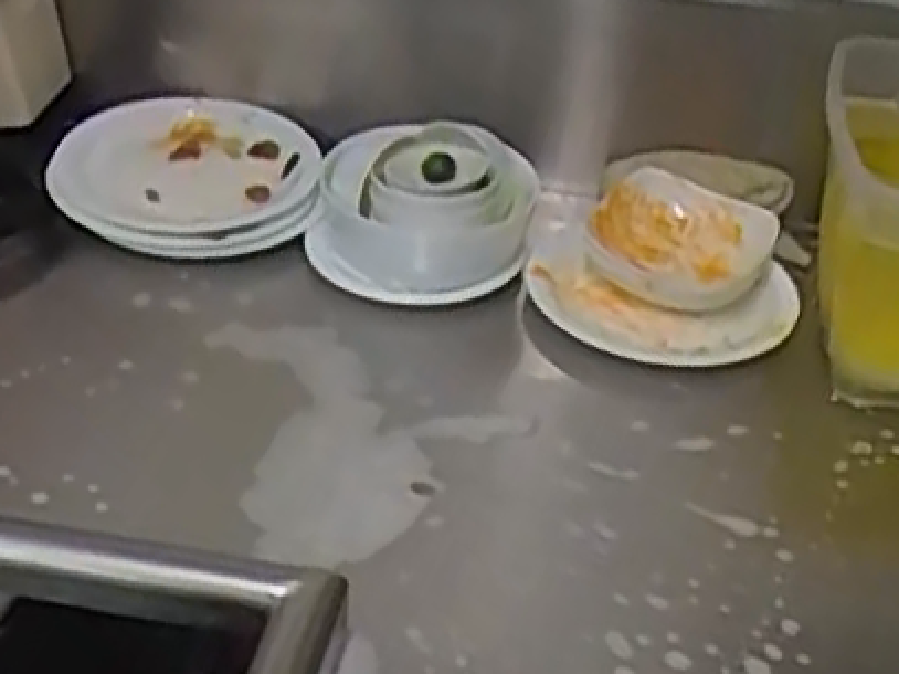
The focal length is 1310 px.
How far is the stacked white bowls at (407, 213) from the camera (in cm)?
116.3
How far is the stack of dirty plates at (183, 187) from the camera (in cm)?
122.5
